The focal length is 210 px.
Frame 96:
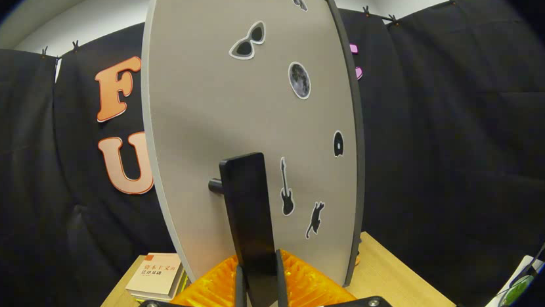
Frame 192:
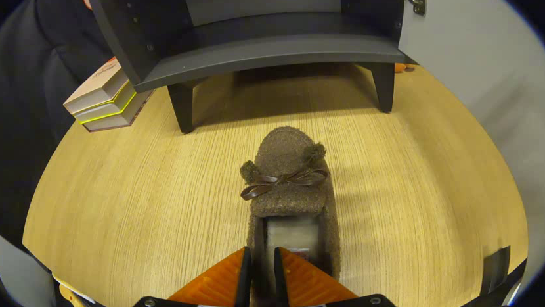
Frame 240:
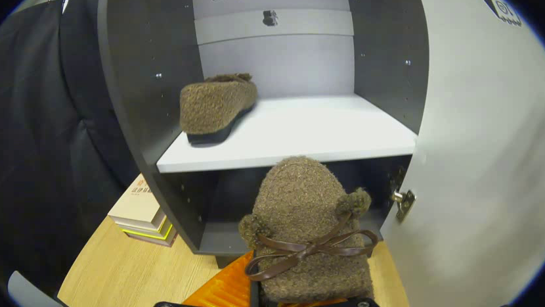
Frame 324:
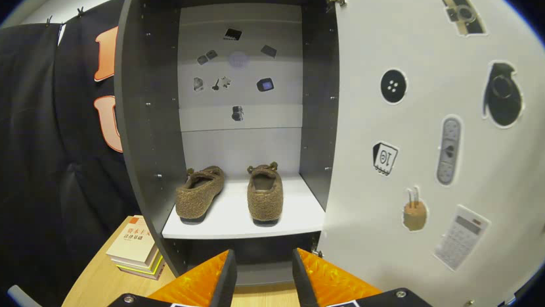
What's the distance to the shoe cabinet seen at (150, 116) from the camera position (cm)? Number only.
36.3
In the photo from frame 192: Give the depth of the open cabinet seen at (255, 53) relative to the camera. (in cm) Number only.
18.3
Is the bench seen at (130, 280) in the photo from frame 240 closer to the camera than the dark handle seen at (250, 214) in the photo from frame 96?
no
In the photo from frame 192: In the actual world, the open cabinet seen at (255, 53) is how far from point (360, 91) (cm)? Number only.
19.6
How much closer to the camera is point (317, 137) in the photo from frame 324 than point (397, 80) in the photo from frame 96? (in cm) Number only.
26.3
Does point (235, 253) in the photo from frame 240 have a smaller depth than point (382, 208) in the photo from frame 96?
yes
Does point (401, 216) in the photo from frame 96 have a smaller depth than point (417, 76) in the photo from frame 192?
no
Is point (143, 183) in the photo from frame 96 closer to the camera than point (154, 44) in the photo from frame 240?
no
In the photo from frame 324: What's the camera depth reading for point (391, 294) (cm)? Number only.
6.6
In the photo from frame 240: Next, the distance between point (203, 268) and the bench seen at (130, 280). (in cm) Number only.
19.4
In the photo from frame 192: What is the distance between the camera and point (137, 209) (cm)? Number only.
20.5
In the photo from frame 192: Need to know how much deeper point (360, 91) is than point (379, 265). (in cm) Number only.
16.2
